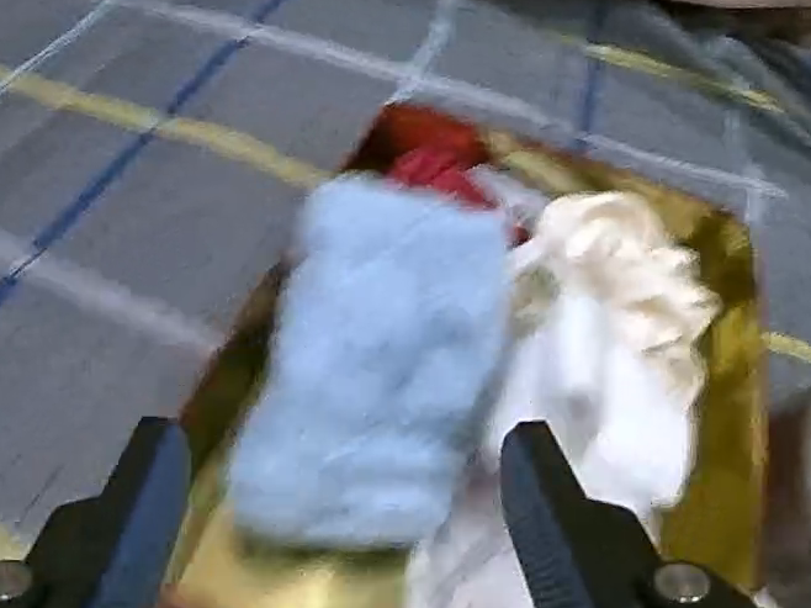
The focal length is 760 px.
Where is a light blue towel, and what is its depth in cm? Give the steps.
Pixel: (380, 368)
Endpoints: (328, 550), (430, 190)
Apparent size = sqrt((430 - 328)^2 + (550 - 190)^2) = 374 px
Actual size: about 11.2 cm
Distance = focal length * actual size / apparent size = 760 * 11.2 / 374 = 22.8 cm
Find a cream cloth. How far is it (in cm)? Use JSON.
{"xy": [626, 269], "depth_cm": 27.3}
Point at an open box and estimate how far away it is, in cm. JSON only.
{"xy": [731, 368], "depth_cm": 26.6}
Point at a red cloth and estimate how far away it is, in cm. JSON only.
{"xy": [435, 164], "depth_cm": 29.5}
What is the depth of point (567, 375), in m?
0.194
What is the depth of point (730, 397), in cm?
25.6
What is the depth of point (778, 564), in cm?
22.5
